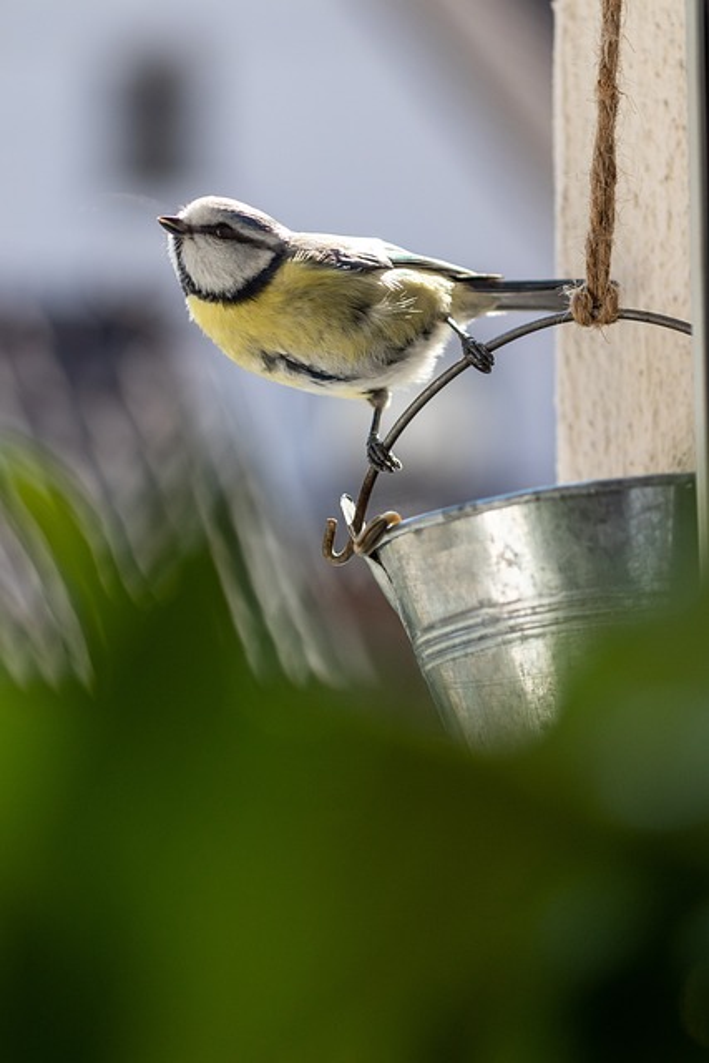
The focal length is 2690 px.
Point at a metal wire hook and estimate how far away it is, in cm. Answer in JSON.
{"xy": [419, 402], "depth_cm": 64.2}
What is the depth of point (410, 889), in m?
0.34
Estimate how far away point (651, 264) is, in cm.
70.0
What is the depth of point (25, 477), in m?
0.34
